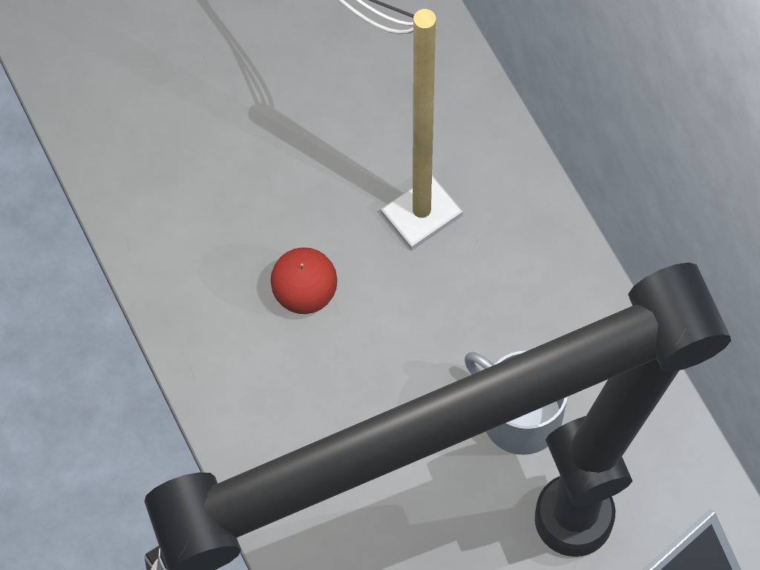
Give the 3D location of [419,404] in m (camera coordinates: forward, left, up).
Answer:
(1.683, -0.033, -0.098)

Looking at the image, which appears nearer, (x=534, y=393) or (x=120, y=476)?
(x=534, y=393)

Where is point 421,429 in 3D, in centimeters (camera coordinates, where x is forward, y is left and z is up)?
(167.4, -3.4, -11.8)

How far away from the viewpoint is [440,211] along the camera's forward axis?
89.58 inches

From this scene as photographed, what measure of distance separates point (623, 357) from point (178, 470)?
1.362 meters

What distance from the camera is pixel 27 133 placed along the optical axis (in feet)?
10.303

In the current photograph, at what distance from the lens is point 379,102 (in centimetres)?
234.7

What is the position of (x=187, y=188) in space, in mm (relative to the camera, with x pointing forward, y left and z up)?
(2307, 216, 109)

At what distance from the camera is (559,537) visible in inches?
82.89

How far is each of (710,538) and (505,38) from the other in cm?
116.9

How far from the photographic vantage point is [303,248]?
2216 millimetres

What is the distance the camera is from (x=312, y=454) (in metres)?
1.685

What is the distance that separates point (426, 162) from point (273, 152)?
0.243m

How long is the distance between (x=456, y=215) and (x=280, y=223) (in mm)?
196

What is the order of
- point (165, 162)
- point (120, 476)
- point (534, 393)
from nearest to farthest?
point (534, 393) < point (165, 162) < point (120, 476)

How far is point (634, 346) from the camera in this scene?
166.5cm

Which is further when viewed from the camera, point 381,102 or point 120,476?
point 120,476

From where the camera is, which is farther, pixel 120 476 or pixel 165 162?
pixel 120 476

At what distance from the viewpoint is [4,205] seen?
309.2 centimetres

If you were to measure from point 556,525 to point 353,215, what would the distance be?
1.399 ft

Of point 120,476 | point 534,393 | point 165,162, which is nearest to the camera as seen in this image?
point 534,393

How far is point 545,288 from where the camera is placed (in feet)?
7.393

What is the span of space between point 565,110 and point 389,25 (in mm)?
538
